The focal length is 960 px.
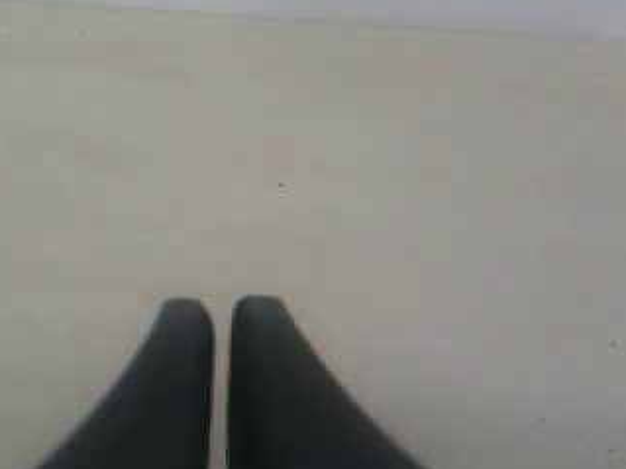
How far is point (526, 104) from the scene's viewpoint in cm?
60.7

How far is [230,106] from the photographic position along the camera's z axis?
570 mm

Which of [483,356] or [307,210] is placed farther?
[307,210]

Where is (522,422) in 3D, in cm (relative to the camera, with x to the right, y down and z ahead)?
(8.0, 7.2, 38.9)

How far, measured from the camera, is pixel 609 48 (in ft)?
2.261

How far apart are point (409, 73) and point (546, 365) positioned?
266 mm

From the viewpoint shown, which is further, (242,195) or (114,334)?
(242,195)

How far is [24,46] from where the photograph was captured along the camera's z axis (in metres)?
0.610

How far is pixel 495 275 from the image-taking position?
0.462m

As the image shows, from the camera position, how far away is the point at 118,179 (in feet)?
1.624

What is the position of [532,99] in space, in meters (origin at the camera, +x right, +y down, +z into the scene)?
(0.136, -0.085, 0.613)

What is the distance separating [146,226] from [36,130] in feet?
0.361

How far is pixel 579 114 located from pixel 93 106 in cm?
29.4

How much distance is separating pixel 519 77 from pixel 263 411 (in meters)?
0.578

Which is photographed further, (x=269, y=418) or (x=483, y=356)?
(x=483, y=356)

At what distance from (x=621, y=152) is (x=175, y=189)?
25.7cm

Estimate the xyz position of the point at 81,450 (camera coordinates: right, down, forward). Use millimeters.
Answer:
(-19, 18, 80)

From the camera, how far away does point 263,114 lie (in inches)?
22.22

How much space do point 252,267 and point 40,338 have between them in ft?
0.336

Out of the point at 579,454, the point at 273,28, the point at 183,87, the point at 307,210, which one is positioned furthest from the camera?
the point at 273,28

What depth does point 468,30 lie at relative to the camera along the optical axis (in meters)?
0.692

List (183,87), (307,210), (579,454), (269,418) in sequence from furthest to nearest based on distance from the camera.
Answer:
1. (183,87)
2. (307,210)
3. (579,454)
4. (269,418)

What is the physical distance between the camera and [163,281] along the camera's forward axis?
0.433 m
